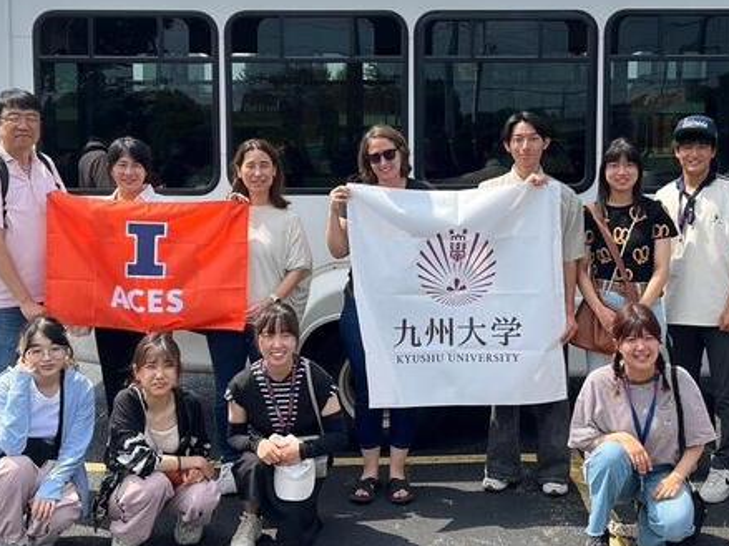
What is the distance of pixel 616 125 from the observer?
5.33 m

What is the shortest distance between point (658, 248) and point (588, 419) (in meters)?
0.94

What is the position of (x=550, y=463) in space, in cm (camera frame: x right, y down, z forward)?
(91, 93, 486)

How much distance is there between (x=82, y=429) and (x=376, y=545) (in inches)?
51.6

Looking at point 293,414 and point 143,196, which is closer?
point 293,414

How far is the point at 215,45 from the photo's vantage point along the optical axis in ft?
17.9

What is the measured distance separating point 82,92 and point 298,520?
2.66 metres

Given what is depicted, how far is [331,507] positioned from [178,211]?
1.62 m

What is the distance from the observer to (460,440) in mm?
5835

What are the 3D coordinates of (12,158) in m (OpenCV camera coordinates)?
(-1.60, -0.52, 4.77)

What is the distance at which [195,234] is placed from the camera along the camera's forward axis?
504cm

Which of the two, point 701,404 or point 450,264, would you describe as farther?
point 450,264

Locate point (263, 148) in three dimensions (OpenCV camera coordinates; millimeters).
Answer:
(-472, -583, 4814)

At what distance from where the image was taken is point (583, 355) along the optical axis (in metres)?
5.57

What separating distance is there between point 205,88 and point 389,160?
132 centimetres

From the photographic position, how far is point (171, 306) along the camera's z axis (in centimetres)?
508

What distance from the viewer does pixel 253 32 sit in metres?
5.42

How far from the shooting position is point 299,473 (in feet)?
13.7

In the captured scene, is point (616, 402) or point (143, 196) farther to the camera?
point (143, 196)

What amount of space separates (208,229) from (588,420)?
6.84 ft

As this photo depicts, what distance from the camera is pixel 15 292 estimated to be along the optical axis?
183 inches
